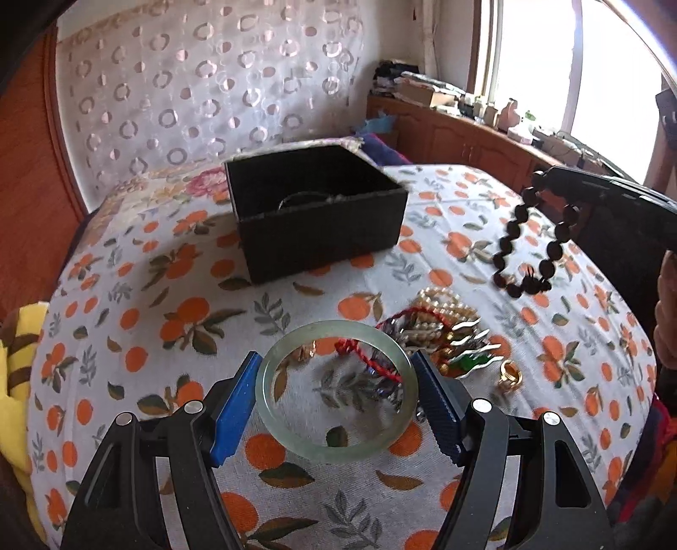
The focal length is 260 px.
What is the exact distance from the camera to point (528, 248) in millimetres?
244

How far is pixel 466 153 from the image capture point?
1.242 meters

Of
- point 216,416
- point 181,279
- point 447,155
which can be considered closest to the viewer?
point 216,416

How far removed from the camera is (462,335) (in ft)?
0.517

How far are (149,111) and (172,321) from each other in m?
2.019

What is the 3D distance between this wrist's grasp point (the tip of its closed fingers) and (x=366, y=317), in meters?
0.050

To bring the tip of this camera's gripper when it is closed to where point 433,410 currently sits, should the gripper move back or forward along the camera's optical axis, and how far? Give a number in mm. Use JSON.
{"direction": "back", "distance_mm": 46}

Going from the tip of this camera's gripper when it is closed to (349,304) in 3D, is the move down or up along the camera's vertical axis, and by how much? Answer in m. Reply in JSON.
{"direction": "up", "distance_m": 0.023}

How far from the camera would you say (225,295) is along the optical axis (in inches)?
7.17

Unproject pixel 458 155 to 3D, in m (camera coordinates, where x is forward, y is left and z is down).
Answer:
(1.294, -0.721, -0.793)

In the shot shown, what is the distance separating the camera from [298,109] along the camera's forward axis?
1.671 m

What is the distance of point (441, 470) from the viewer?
0.106 m

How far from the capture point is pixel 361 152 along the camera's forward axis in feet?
3.863

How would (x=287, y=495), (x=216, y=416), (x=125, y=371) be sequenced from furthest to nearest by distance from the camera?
(x=125, y=371) → (x=287, y=495) → (x=216, y=416)

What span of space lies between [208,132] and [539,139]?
222.9 cm

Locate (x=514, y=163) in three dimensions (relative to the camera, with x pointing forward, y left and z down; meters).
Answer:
(0.982, -0.888, -0.628)

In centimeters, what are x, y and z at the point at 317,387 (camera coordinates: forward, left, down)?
(14.0, 1.2, 5.6)

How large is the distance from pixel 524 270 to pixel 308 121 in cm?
207.0

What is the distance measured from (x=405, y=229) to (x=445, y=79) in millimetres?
2139

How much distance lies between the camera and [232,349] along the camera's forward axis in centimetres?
15.3

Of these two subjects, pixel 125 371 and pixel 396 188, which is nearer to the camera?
pixel 125 371

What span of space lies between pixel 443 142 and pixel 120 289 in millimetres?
1723

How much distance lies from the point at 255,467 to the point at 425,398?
0.092m

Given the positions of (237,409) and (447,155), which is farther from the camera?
(447,155)

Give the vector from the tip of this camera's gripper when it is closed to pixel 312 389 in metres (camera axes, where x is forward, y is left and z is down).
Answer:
(0.008, 0.014, 0.023)

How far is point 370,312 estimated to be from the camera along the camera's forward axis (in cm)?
17.7

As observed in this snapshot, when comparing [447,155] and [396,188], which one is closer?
[396,188]
